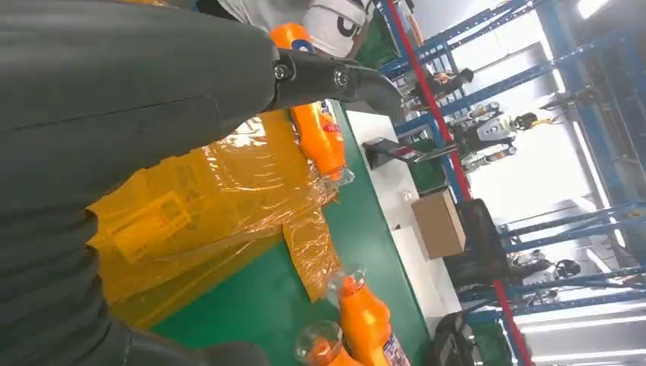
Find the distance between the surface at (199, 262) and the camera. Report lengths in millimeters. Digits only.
302
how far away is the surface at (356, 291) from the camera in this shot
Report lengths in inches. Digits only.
17.5
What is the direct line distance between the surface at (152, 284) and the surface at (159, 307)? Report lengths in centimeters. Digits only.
1.9
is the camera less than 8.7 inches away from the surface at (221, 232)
No
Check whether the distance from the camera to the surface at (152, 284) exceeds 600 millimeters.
No
